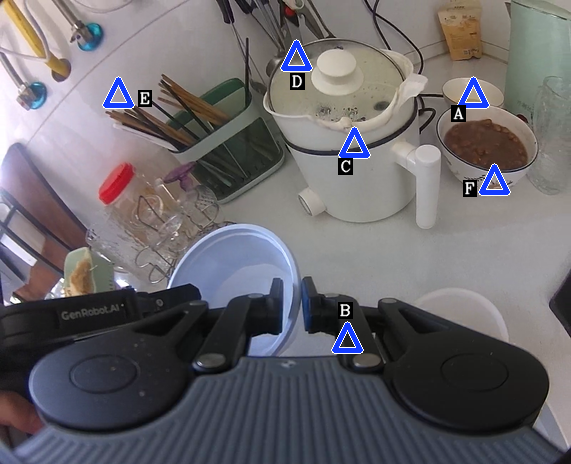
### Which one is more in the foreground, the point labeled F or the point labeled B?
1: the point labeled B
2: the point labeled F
1

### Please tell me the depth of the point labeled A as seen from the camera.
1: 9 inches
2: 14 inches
2

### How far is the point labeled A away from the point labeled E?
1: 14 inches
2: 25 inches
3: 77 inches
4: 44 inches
2

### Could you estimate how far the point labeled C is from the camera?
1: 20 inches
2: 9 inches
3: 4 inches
2

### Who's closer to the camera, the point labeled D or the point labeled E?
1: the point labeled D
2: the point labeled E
1

